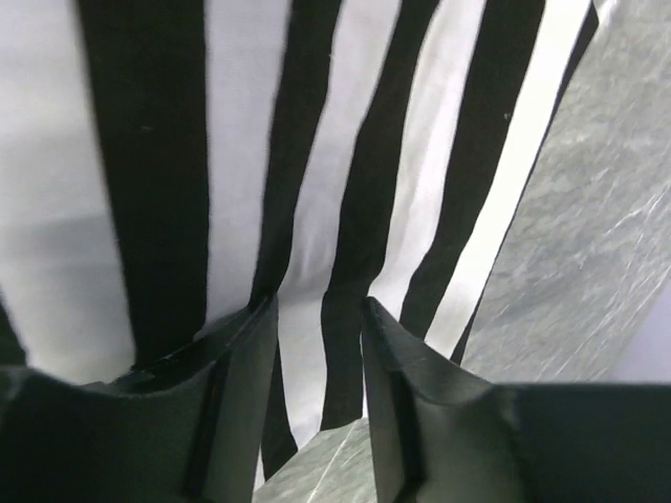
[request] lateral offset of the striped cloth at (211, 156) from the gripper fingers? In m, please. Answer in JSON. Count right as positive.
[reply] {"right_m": -0.030}
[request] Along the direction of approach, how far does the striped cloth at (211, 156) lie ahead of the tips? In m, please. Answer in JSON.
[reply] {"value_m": 0.015}
